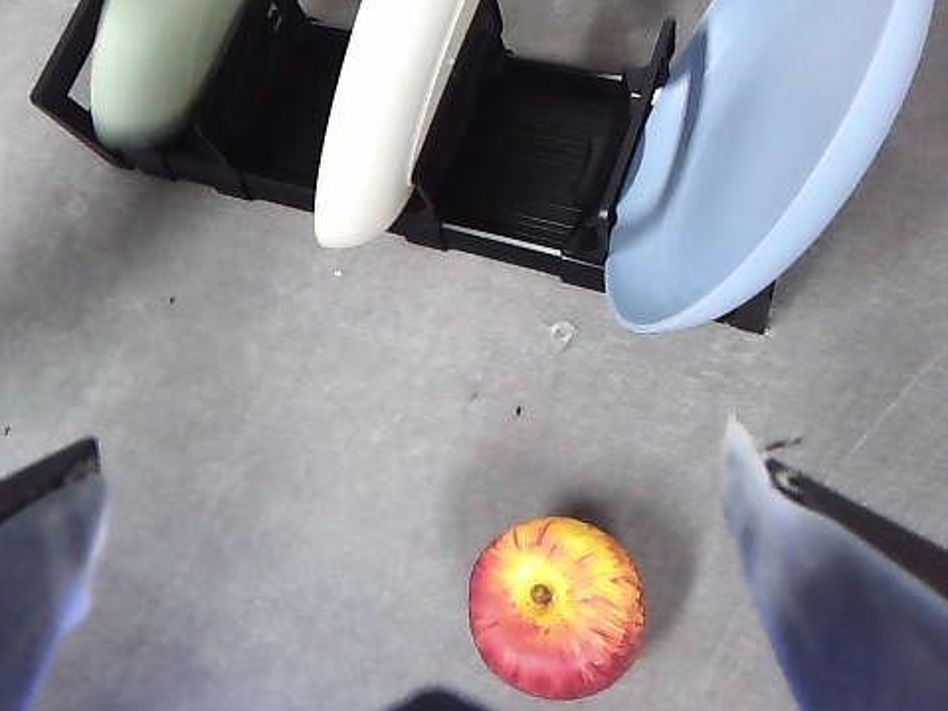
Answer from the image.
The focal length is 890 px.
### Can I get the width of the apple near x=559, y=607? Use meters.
0.068 m.

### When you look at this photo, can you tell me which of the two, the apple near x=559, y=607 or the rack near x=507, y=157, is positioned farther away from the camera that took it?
The rack.

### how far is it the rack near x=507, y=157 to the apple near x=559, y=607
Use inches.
9.4 in.

